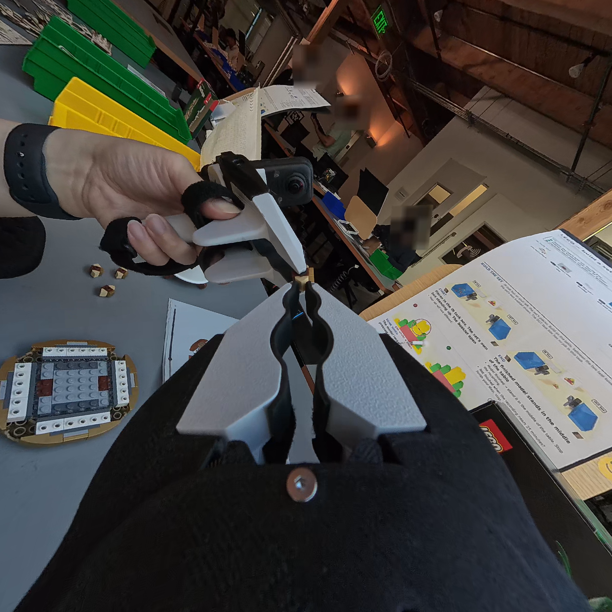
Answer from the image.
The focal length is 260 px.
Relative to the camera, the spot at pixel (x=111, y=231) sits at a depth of 7.3 in.
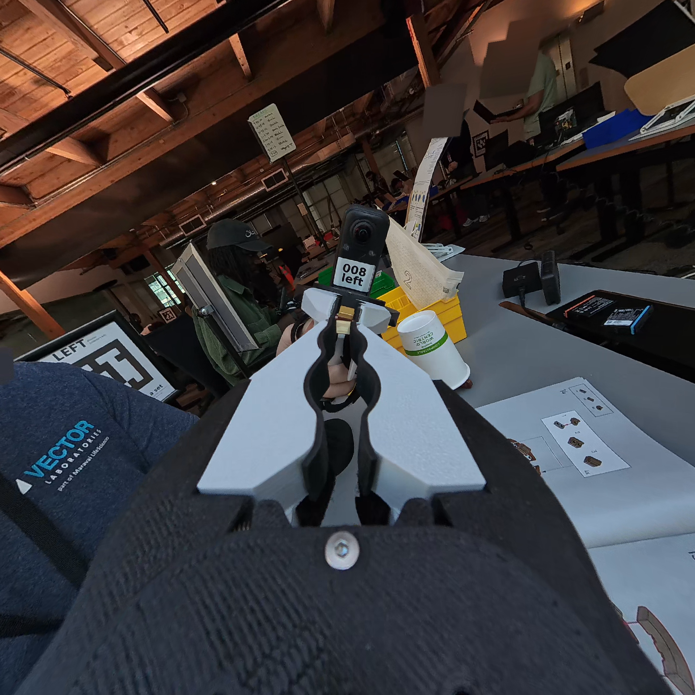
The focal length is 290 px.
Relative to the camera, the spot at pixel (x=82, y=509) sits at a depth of 11.4 in.
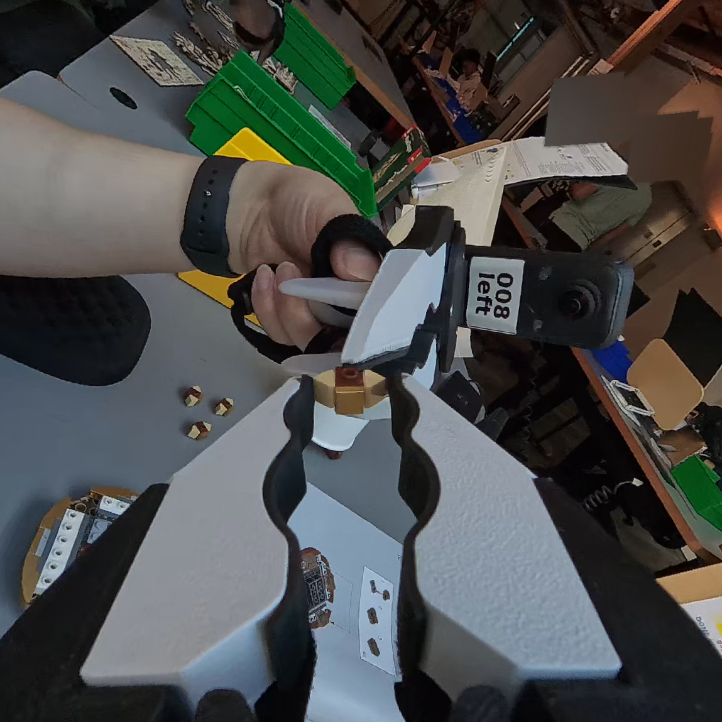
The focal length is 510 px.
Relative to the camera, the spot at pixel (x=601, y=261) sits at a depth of 9.7 in.
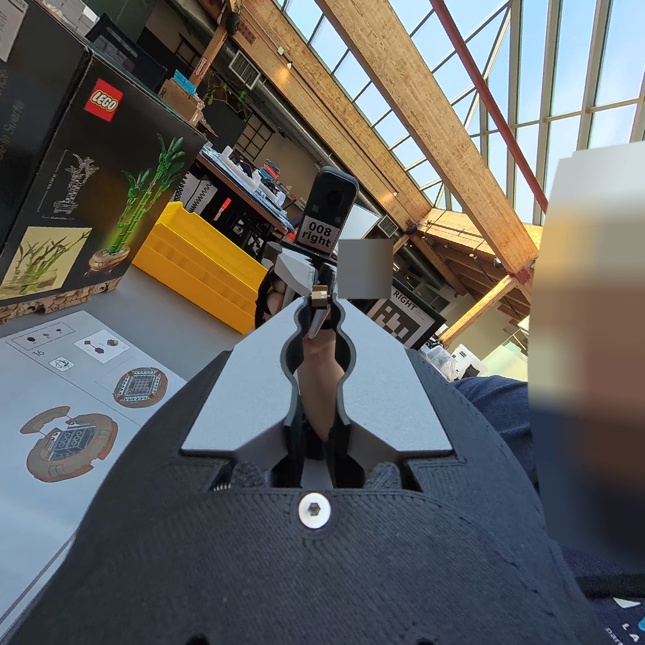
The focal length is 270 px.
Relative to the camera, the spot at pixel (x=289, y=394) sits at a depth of 3.1 in.
